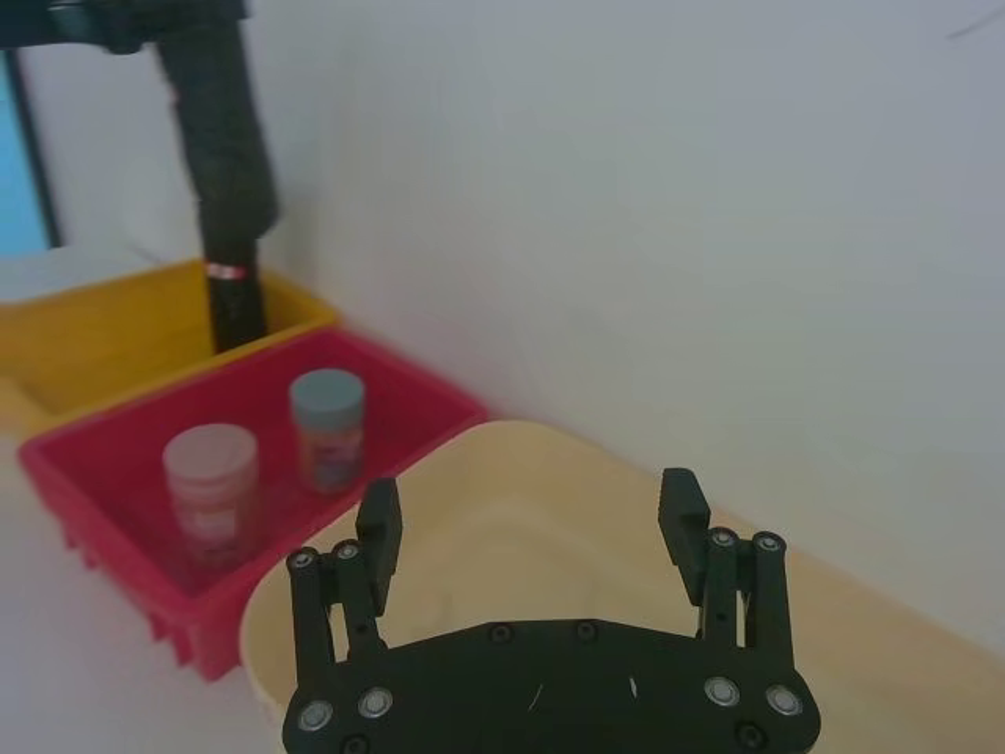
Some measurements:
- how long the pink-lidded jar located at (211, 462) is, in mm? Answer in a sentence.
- Lengthwise, the pink-lidded jar located at (211, 462) comes in at around 85 millimeters.
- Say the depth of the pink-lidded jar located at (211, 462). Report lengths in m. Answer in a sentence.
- Along the camera's viewing axis, the pink-lidded jar located at (211, 462) is 0.348 meters out.
